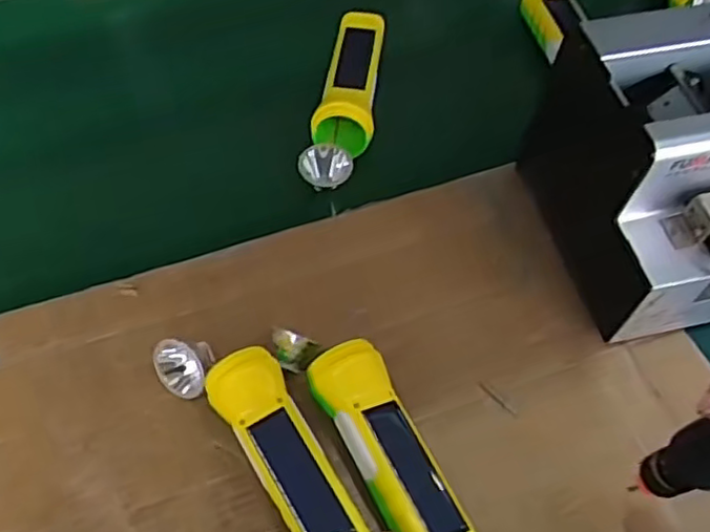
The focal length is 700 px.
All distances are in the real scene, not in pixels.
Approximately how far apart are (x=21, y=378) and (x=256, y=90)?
0.484 meters

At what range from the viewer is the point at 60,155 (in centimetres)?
90.1

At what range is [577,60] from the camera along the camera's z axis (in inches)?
19.93

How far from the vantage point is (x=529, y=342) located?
0.529 metres

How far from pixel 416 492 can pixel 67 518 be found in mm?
229

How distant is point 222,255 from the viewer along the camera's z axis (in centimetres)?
55.2

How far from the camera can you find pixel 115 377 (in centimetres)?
49.1

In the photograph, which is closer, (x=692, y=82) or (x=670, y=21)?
(x=692, y=82)

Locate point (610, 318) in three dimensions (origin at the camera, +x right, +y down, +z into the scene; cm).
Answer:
(18.2, 3.9, 51.8)

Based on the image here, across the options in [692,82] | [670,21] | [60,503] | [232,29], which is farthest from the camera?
[232,29]

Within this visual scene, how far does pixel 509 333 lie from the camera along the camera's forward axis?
0.533 meters

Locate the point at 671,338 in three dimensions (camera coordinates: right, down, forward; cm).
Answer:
(23.0, 5.4, 53.0)

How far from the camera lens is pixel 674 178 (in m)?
0.472

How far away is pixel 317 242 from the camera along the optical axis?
56.5 cm

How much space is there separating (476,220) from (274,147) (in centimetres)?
35.7

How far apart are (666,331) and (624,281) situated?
0.066m

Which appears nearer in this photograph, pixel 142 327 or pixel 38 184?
pixel 142 327

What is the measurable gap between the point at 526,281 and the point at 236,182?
17.08 inches

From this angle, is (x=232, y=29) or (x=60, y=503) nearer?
(x=60, y=503)

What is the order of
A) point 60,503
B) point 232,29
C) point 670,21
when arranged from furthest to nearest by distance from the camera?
point 232,29, point 670,21, point 60,503

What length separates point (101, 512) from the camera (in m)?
0.433

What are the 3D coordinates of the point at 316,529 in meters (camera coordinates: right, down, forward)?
(-0.023, 0.157, 0.403)

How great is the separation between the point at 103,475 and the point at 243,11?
1.900ft
